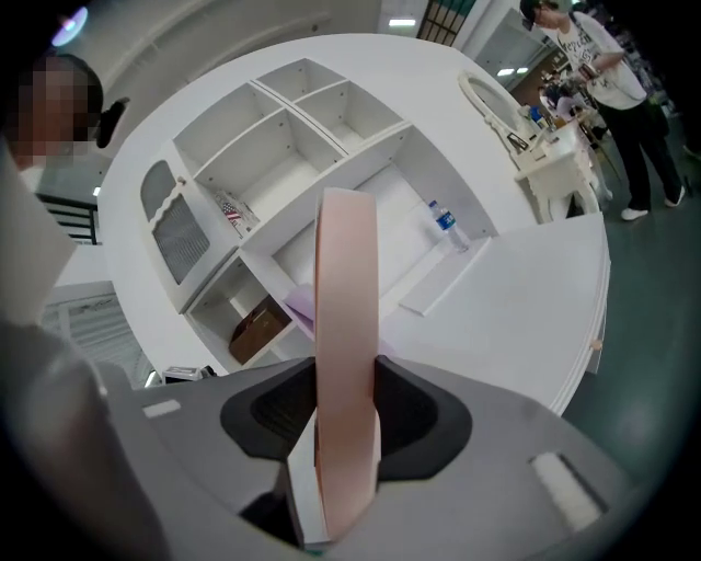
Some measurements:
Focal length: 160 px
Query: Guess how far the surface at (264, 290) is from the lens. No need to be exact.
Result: That's 25 inches.
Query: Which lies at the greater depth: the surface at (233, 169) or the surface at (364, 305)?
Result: I'd go with the surface at (233, 169).
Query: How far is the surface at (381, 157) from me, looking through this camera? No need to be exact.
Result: Around 22 inches.
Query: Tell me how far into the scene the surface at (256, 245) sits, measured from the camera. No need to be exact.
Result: It's 18 inches away.
